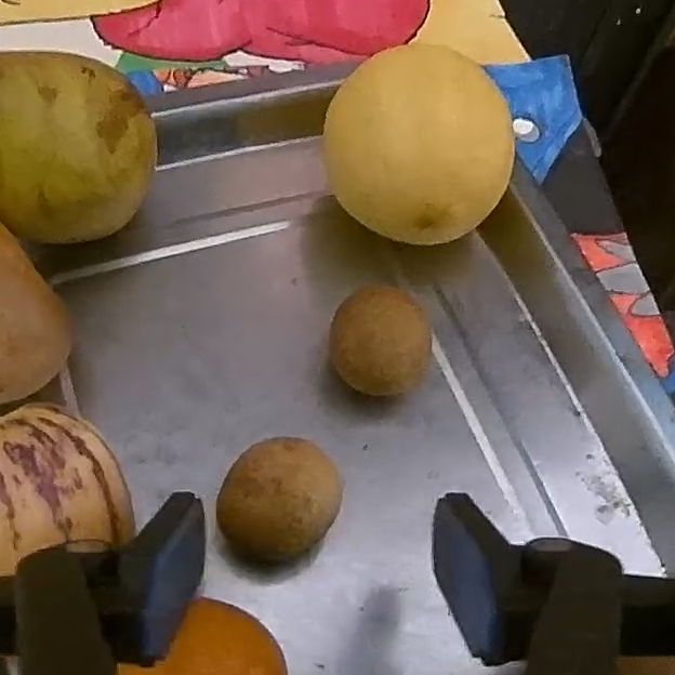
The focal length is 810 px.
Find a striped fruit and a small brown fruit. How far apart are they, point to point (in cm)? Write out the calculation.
Striped fruit: pixel (31, 481), depth ≈ 13.8 cm
Small brown fruit: pixel (278, 501), depth ≈ 17.4 cm
Gap in the image plane ≈ 4.5 cm
Depth gap = 17.4 - 13.8 = 3.6 cm
Total distance = √(gap in the image plane² + depth gap²) = √(4.5² + 3.6²) = 5.8 cm
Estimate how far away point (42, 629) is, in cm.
7.9
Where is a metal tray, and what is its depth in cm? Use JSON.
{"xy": [200, 315], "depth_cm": 22.0}
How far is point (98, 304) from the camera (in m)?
0.215
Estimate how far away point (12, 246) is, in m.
0.177
